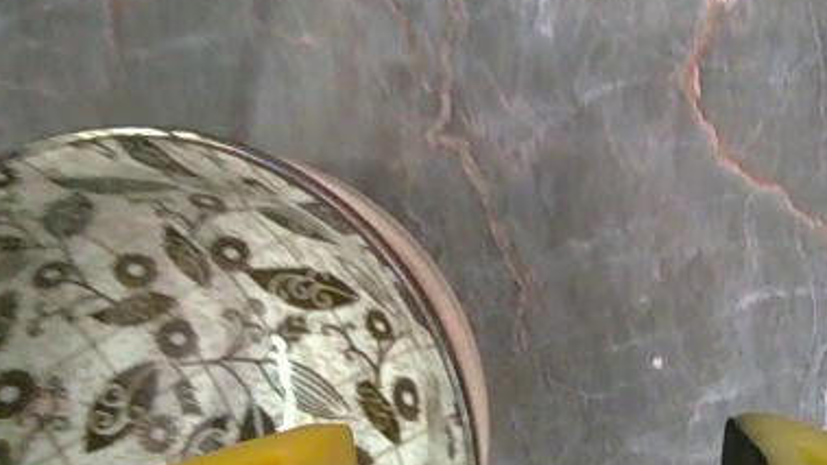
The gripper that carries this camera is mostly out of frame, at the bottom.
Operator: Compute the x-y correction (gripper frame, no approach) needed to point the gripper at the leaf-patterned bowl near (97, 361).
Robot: 93 mm to the left; 50 mm down
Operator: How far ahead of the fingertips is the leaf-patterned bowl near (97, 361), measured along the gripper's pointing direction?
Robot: approx. 74 mm
